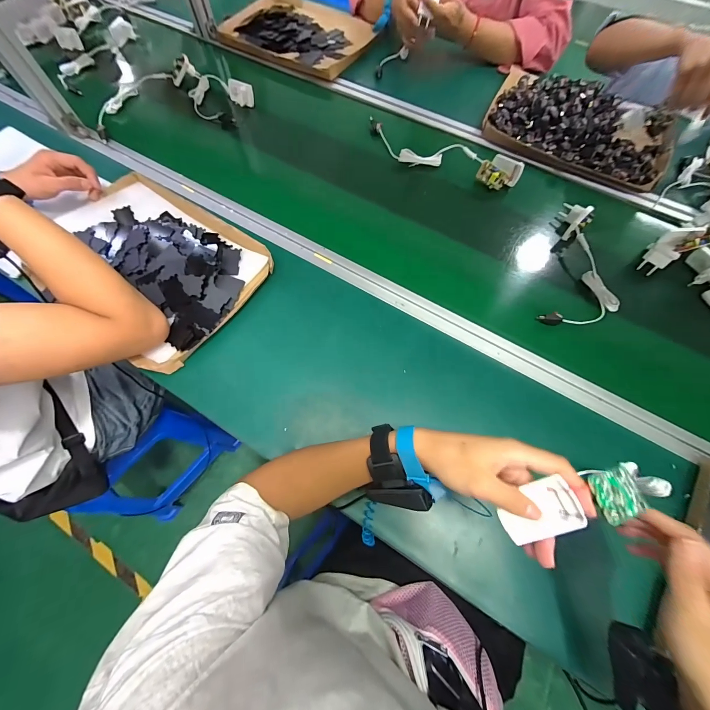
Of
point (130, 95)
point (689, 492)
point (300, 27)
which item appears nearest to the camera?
point (689, 492)

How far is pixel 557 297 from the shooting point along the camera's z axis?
1.906 feet

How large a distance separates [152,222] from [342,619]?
69.1 centimetres

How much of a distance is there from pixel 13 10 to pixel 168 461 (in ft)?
4.474

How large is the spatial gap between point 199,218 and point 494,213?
58.0cm

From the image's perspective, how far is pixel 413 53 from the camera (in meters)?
0.807

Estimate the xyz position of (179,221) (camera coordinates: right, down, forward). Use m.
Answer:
(-0.312, -0.237, 0.556)

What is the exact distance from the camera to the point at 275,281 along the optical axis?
528 mm

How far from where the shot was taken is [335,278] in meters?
0.532

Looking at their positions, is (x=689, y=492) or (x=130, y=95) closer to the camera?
(x=689, y=492)

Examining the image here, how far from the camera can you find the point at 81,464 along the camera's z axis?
23.02 inches

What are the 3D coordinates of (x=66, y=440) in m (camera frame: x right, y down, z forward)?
(-0.519, 0.154, 0.563)

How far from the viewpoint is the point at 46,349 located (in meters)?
0.353

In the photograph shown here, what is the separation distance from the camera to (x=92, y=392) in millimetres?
590

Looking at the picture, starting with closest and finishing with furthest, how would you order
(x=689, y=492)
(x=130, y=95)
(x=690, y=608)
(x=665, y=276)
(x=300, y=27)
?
1. (x=690, y=608)
2. (x=689, y=492)
3. (x=665, y=276)
4. (x=130, y=95)
5. (x=300, y=27)

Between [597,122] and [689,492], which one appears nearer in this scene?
[689,492]

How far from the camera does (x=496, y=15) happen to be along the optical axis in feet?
2.677

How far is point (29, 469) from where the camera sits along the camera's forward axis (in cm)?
51.0

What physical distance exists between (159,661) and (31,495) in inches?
23.26

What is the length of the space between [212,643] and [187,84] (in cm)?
105.4

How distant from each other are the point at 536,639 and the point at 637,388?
73.7 centimetres

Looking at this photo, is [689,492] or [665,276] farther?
[665,276]

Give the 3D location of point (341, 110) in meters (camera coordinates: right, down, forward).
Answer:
(-0.034, -0.618, 0.790)
